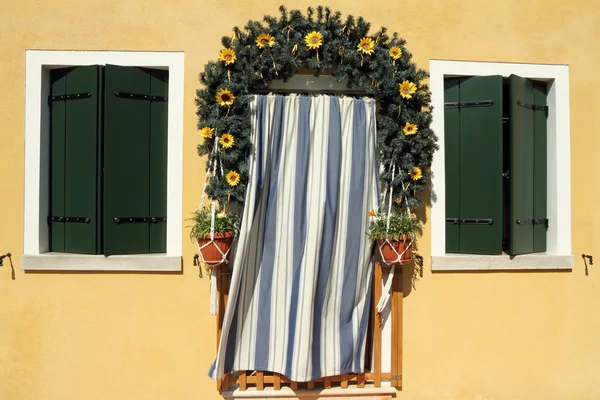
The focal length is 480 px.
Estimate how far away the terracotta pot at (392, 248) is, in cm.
356.2
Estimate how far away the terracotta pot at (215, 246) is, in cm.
344.5
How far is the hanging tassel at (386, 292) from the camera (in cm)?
370.1
